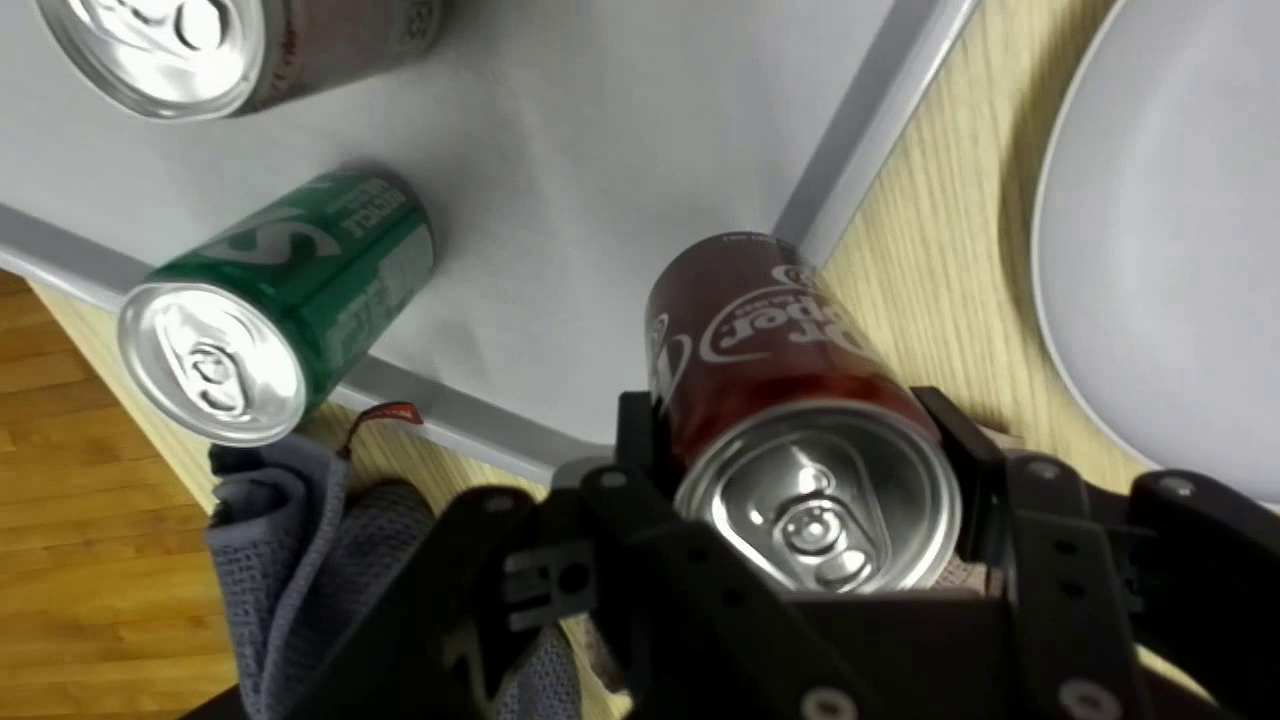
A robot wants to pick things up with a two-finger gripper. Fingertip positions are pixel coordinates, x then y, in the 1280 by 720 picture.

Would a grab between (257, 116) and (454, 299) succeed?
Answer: No

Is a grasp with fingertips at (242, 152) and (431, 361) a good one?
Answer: No

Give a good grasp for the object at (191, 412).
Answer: [[174, 216], [361, 407]]

